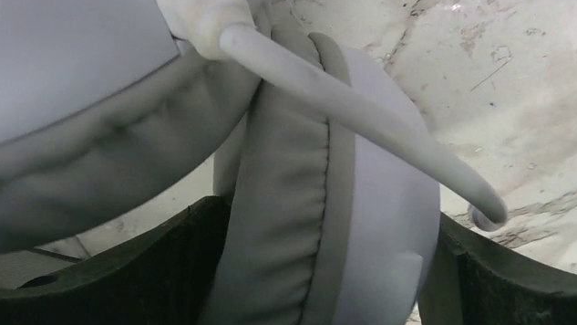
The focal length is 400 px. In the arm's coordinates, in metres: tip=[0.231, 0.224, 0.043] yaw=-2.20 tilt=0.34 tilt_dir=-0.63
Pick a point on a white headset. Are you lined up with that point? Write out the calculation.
White headset: at (48, 52)
Where the gripper would land: (313, 205)
Gap right in the image ≈ -0.044 m
Gap up in the image ≈ 0.073 m
Image right, in the arm's axes = (cos(yaw), sin(yaw)) = (cos(-2.20), sin(-2.20)) = (-0.589, -0.808)
Image up, in the arm's axes = (-sin(yaw), cos(yaw)) = (0.808, -0.589)
Move = gap right × image right + gap up × image up = -0.044 × (-0.589, -0.808) + 0.073 × (0.808, -0.589) = (0.085, -0.007) m
New position = tip + move = (0.231, 0.224) + (0.085, -0.007) = (0.316, 0.217) m
Distance to move = √(0.085² + (-0.007)²) = 0.085 m
Lined up (within 0.02 m)? 0.085 ≥ 0.02, so no
